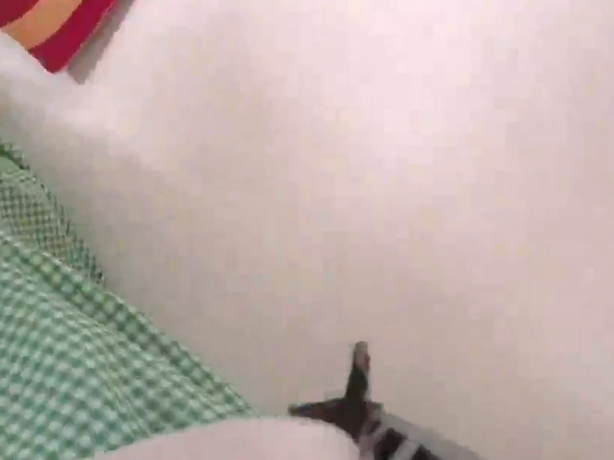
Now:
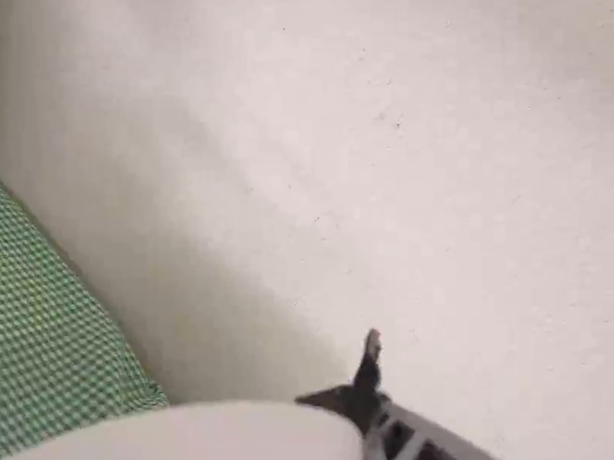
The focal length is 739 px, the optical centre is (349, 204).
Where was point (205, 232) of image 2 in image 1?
[291, 314]
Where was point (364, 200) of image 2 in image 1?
[427, 259]
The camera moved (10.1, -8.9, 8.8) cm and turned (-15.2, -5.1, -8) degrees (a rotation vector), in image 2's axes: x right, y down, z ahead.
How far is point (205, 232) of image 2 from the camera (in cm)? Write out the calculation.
In image 1: (291, 314)
Lens distortion: small
With the camera's turn undone = (291, 314) rotated by (15.2, 5.1, 8) degrees = (356, 113)
Parallax in x = 356 - 205 = 151 px
Pixels from centre = 356 - 349 = 7 px
Depth = (focal length × move right - pixels from centre × move ahead) / parallax = (739 × 10.1 - 7 × 8.8) / 151 = (7463.9 - 61.6) / 151 = 7402.3 / 151 = 49.0 cm
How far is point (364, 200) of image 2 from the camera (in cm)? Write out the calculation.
In image 1: (427, 259)
Lens distortion: small
With the camera's turn undone = (427, 259) rotated by (15.2, 5.1, 8) degrees = (501, 77)
Parallax in x = 501 - 364 = 137 px
Pixels from centre = 501 - 349 = 152 px
Depth = (focal length × move right - pixels from centre × move ahead) / parallax = (739 × 10.1 - 152 × 8.8) / 137 = (7463.9 - 1337.6) / 137 = 6126.3 / 137 = 44.7 cm
